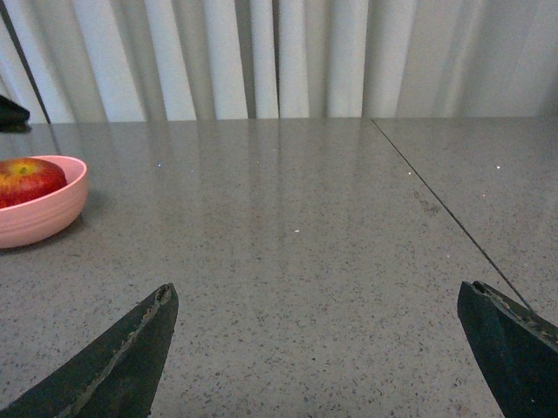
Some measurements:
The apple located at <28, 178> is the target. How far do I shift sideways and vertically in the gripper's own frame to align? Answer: 251 millimeters left / 68 millimeters down
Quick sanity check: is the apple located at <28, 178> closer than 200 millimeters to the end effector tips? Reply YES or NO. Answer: NO
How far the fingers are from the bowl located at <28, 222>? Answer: around 310 millimeters
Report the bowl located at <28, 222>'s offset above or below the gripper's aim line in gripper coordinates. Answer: 91 millimeters down
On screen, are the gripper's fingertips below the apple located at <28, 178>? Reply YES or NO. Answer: YES
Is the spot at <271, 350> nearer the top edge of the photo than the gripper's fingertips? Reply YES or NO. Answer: NO
